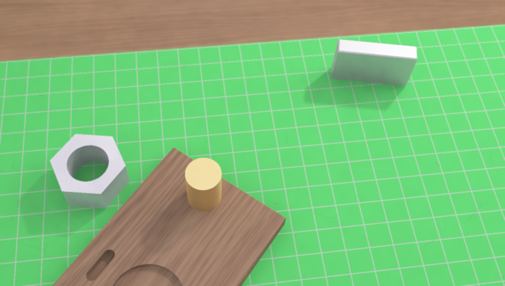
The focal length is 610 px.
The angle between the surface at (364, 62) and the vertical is 0 degrees.
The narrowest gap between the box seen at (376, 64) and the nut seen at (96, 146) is 15 cm.
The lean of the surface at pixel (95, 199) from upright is 0 degrees.
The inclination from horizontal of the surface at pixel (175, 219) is 0 degrees.
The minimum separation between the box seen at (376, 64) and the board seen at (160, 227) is 11 cm.
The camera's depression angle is 59 degrees.
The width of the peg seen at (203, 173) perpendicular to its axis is 2 cm.
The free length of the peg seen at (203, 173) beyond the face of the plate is 3 cm.
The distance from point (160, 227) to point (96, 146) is 6 cm.
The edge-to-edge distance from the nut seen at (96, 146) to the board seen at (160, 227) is 1 cm.
